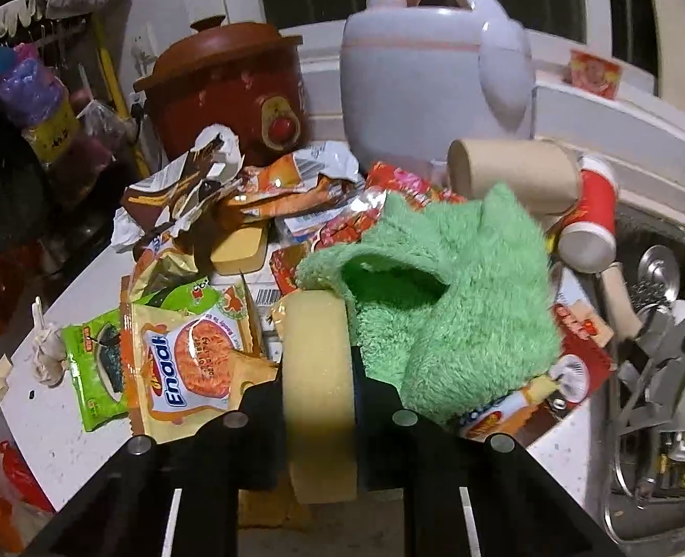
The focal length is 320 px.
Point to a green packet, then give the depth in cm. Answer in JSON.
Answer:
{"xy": [97, 363], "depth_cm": 16.9}

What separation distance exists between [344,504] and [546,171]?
0.776ft

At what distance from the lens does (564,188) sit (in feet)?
0.586

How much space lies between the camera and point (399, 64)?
20.7 cm

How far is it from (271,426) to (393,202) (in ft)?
0.341

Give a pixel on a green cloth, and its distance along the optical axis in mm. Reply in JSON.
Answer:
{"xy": [448, 296], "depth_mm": 101}

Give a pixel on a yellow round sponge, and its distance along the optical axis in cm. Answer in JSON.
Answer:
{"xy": [319, 389], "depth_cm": 8.5}

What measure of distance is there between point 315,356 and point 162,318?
0.126 m

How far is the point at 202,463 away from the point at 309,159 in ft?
0.804

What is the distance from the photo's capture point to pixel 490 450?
6.5 cm

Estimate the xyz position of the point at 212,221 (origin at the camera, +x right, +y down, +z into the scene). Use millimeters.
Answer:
(-107, -48, 246)

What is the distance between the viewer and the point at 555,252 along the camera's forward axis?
0.235 meters

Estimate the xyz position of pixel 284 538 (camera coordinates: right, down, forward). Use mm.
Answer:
(-26, 128, 116)

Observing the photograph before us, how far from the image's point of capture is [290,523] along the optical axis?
0.110 metres

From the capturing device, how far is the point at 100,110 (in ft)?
1.593

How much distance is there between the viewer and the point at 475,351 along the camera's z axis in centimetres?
8.5

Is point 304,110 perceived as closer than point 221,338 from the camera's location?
No

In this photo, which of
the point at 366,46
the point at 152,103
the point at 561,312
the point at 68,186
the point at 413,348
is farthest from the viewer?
the point at 68,186

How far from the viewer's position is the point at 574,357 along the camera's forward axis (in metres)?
0.116

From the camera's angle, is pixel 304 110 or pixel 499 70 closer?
pixel 499 70

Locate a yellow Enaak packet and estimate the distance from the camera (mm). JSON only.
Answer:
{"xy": [190, 363], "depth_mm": 150}

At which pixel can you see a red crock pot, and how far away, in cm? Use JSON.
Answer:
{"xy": [226, 89], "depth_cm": 28.4}

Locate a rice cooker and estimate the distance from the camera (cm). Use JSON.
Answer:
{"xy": [433, 73], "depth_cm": 20.1}
